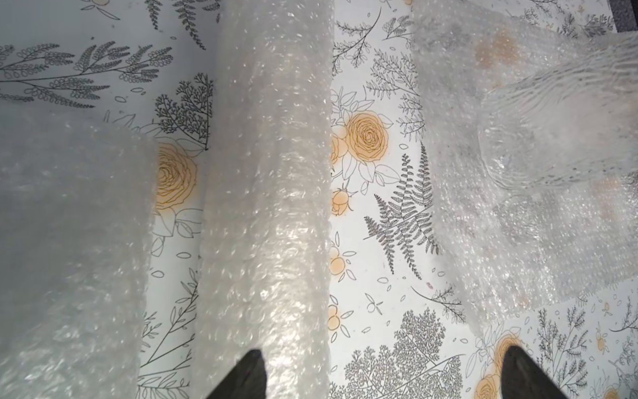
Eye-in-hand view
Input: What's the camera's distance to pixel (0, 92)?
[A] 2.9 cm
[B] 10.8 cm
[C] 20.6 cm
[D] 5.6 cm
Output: [C] 20.6 cm
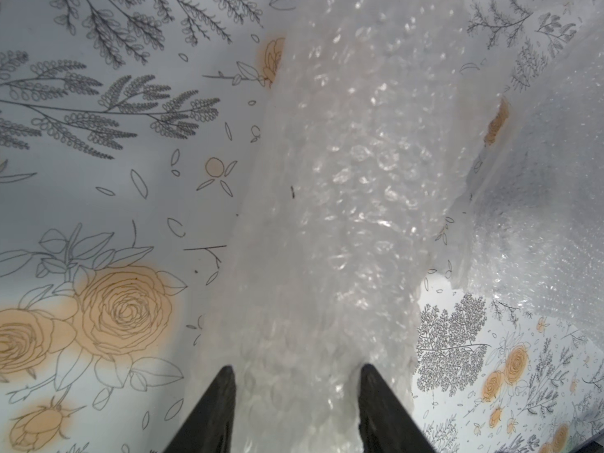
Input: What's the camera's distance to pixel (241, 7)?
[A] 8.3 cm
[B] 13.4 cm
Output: [B] 13.4 cm
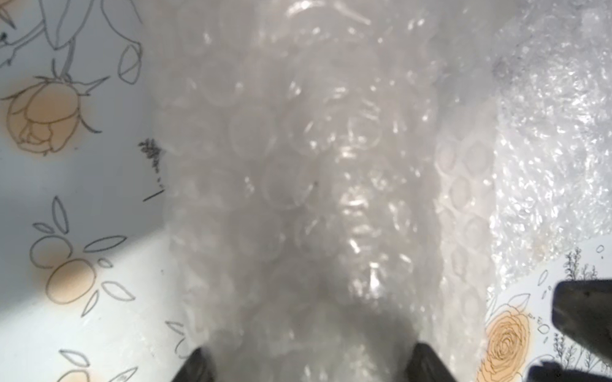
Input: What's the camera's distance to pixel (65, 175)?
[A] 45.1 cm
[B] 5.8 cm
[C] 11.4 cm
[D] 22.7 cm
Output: [C] 11.4 cm
